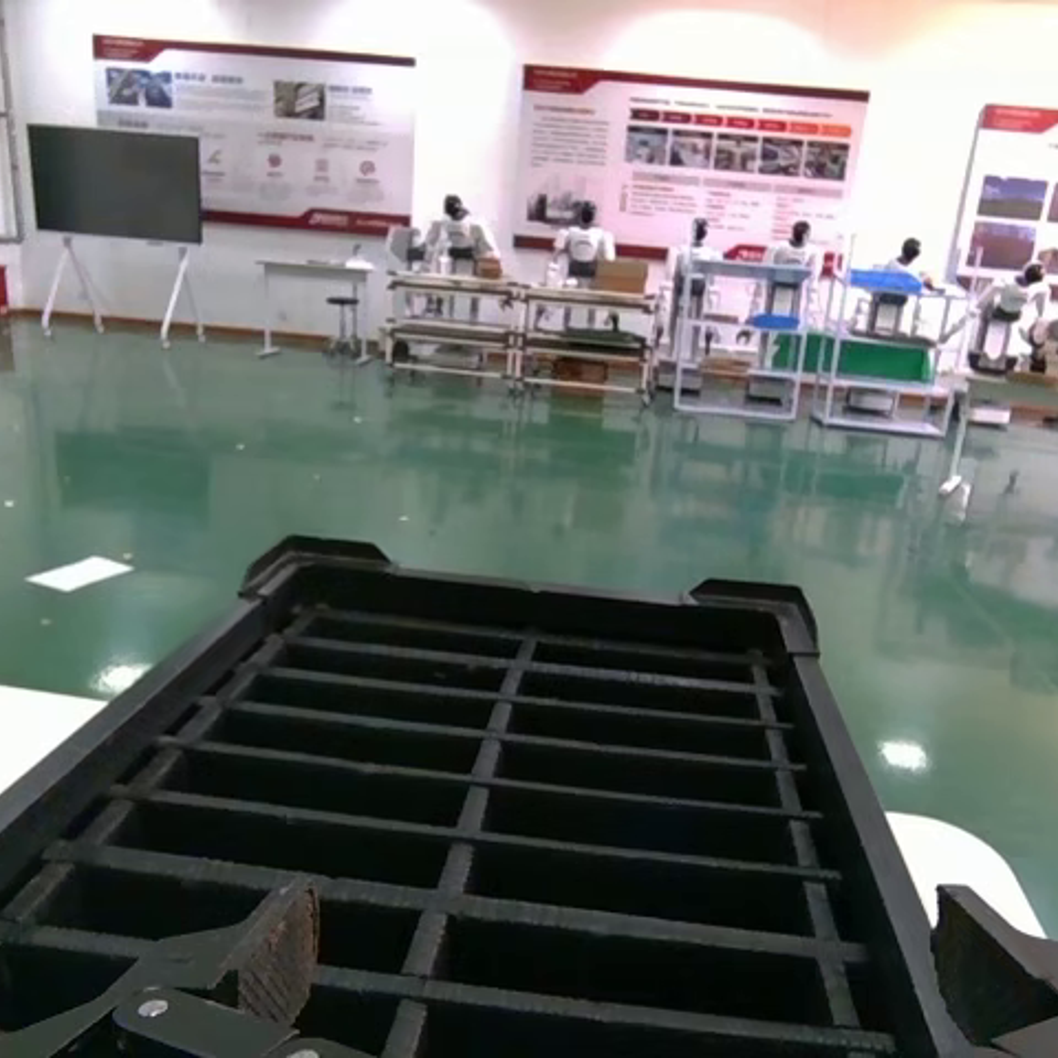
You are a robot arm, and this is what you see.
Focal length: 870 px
| the dark display screen distance to camera | 6.99 metres. |
| the dark display screen measured width | 0.81 metres. |
| the dark display screen len | 1.37 metres. |
